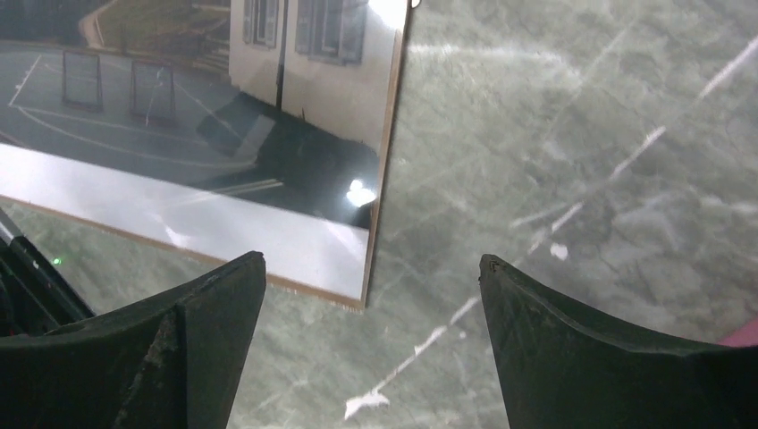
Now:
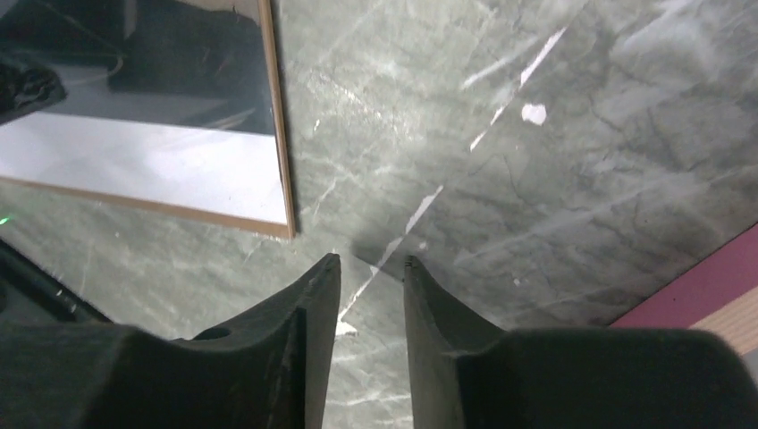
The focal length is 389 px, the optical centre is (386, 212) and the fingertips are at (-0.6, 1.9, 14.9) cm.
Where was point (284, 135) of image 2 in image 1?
[371, 235]
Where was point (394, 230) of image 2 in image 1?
[441, 319]
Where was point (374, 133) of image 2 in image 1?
[440, 246]
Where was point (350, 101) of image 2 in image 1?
[427, 220]
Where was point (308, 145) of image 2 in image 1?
[386, 245]
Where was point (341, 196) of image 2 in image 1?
[403, 287]
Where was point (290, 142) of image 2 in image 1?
[376, 242]
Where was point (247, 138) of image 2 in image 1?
[341, 231]
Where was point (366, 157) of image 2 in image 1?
[430, 262]
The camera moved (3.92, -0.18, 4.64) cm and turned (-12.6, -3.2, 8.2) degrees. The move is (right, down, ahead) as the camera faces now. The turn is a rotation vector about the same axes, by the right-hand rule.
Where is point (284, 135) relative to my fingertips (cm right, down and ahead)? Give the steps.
Match in image 1: (371, 235)
Lens distortion: small
Corrected for the turn = (371, 235) rotated by (12.6, 3.2, -8.2) degrees = (390, 150)
Parallax in x = 390 - 284 = 106 px
Pixels from centre = 390 - 386 = 4 px
Depth = (focal length * move right - pixels from centre * move ahead) / parallax = (389 * 3.92 - 4 * 4.64) / 106 = (1524.88 - 18.56) / 106 = 1506.32 / 106 = 14.2 cm
Right of the camera = (x - centre x) * depth / focal length = (284 - 386) * 14.2 / 389 = -3.7 cm
Down from the camera = (y - centre y) * depth / focal length = (135 - 212) * 14.2 / 389 = -2.8 cm
Offset = (right, down, depth) - fingertips = (-3.7, -2.8, 14.2) - (-0.6, 1.9, 14.9) = (-3.1, -4.7, -0.7) cm
Between the fingers? no
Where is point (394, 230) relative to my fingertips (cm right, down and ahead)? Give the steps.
Match in image 1: (441, 319)
Lens distortion: small
Corrected for the turn = (441, 319) rotated by (12.6, 3.2, -8.2) degrees = (470, 222)
Parallax in x = 470 - 394 = 76 px
Pixels from centre = 470 - 386 = 84 px
Depth = (focal length * move right - pixels from centre * move ahead) / parallax = (389 * 3.92 - 84 * 4.64) / 76 = (1524.88 - 389.76) / 76 = 1135.12 / 76 = 14.9 cm
Right of the camera = (x - centre x) * depth / focal length = (394 - 386) * 14.9 / 389 = 0.3 cm
Down from the camera = (y - centre y) * depth / focal length = (230 - 212) * 14.9 / 389 = 0.7 cm
Offset = (right, down, depth) - fingertips = (0.3, 0.7, 14.9) - (-0.6, 1.9, 14.9) = (0.9, -1.2, 0.0) cm
Between the fingers? maybe
